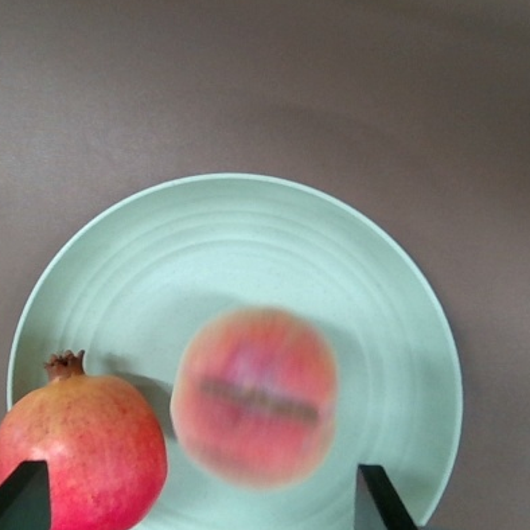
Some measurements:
### Need depth of the red fruit located at (96, 432) from the camera. Answer in m.
0.220 m

### Need depth of the mint green plate located at (191, 249) from the camera. Answer in m.
0.278 m

### which direction should the robot hand go, and how much, to face the mint green plate located at (191, 249) straight on
Answer in m.
left: 0.015 m; up: 0.065 m

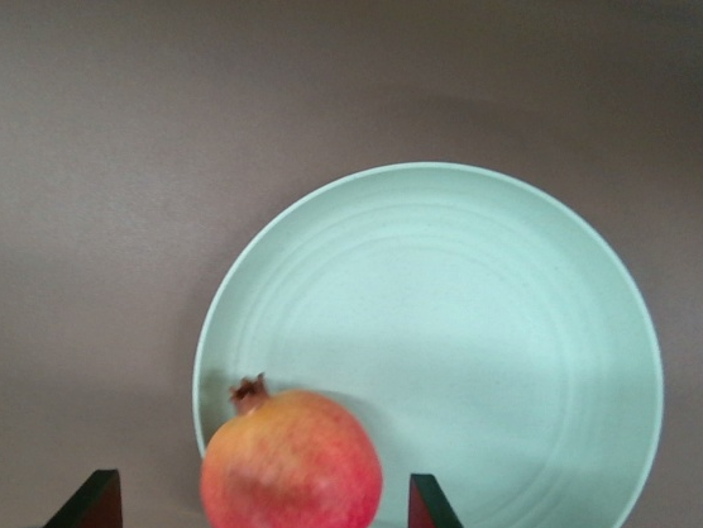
### Need depth of the mint green plate located at (438, 296) from the camera. Answer in m.
0.260 m

### Need depth of the red fruit located at (291, 477) from the camera. Answer in m.
0.192 m

### which direction should the robot hand go, and how much, to face the mint green plate located at (438, 296) straight on
Answer in m.
right: 0.084 m; up: 0.053 m

